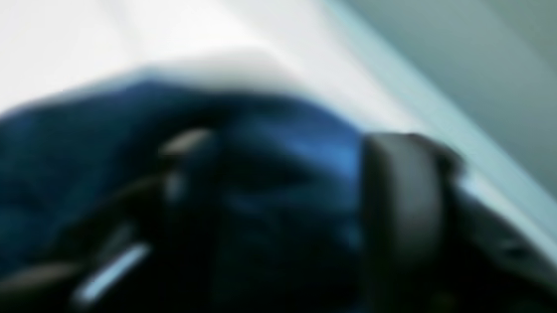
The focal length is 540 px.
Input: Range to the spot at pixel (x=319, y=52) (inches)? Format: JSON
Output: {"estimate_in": 21.0}
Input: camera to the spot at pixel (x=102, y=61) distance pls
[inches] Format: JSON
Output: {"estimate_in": 15.3}
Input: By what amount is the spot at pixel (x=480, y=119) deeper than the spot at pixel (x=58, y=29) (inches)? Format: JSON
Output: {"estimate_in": 8.6}
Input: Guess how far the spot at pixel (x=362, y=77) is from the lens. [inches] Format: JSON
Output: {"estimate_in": 21.5}
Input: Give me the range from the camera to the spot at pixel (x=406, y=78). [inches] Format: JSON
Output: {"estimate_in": 23.2}
